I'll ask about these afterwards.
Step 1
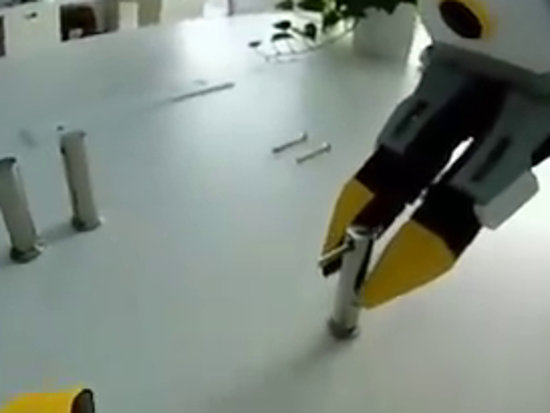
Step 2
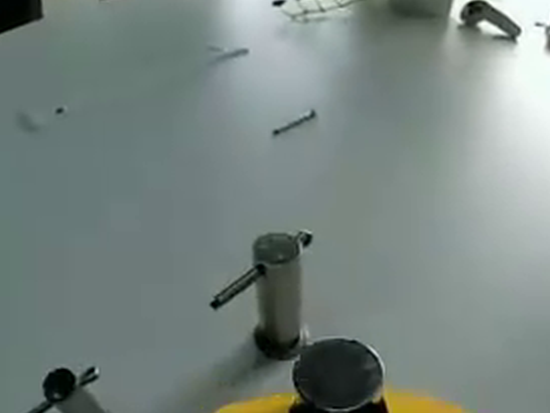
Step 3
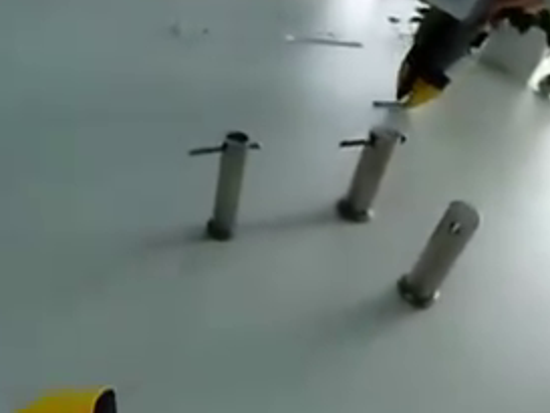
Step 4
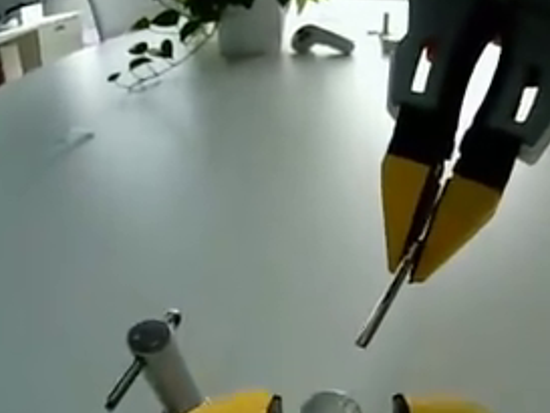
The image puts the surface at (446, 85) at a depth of 6 inches.
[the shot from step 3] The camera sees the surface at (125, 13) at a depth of 21 inches.
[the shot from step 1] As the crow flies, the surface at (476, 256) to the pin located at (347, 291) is 5 inches.
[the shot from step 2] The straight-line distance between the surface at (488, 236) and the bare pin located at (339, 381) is 9 inches.
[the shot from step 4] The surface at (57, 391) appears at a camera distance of 8 inches.
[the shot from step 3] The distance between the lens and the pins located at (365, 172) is 10 inches.
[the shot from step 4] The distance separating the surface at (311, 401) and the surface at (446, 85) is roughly 5 inches.
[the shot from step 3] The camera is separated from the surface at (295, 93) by 17 inches.
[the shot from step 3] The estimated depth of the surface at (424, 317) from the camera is 9 inches.
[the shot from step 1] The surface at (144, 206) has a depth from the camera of 12 inches.
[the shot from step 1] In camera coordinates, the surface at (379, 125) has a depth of 19 inches.
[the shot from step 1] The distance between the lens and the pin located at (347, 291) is 8 inches.
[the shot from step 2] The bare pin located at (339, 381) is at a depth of 3 inches.
